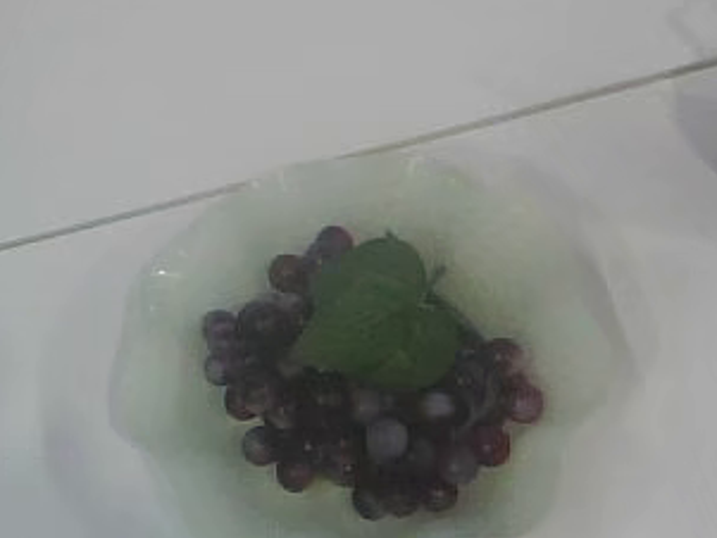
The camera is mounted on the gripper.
Estimate the camera's range to the spot at <406, 460>.
approx. 530 millimetres
what is distance of the spot at <55, 508> to the camera
approx. 578 millimetres
Which is closer: the spot at <51, 63>, the spot at <125, 534>?
the spot at <125, 534>
